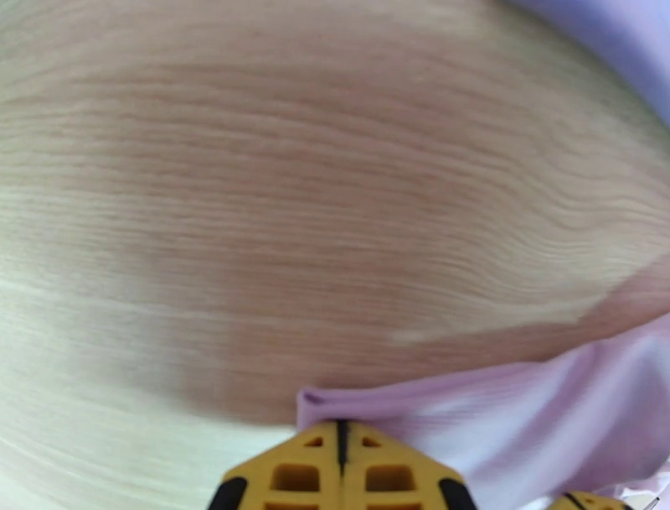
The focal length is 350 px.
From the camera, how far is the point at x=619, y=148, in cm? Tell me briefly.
The camera is separated from the point at x=619, y=148 by 8.6 cm.
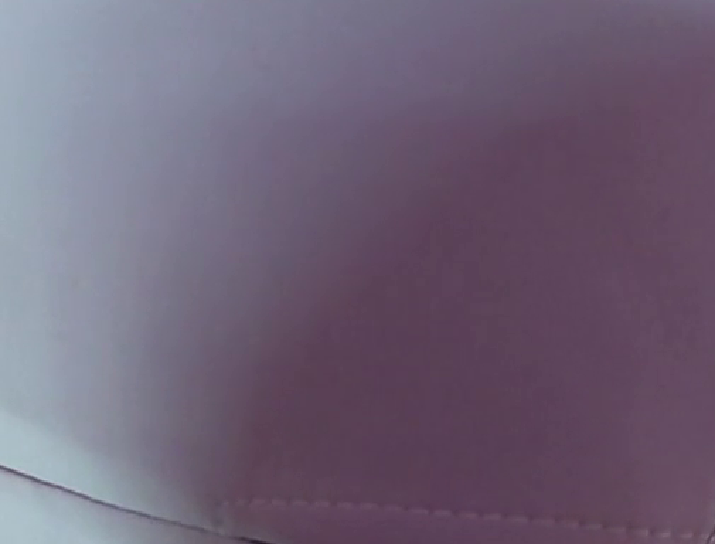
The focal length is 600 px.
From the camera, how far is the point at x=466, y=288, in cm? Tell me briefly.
The camera is separated from the point at x=466, y=288 by 8.5 cm.
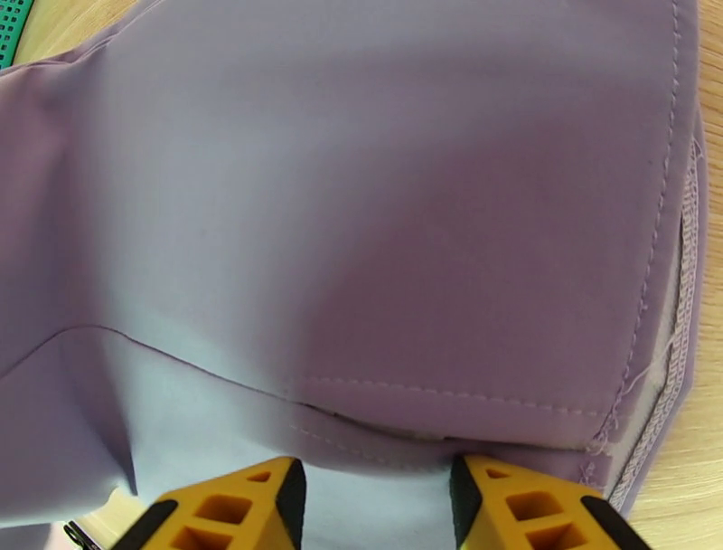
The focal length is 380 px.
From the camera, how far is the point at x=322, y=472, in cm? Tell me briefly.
The camera is separated from the point at x=322, y=472 by 9.9 cm.
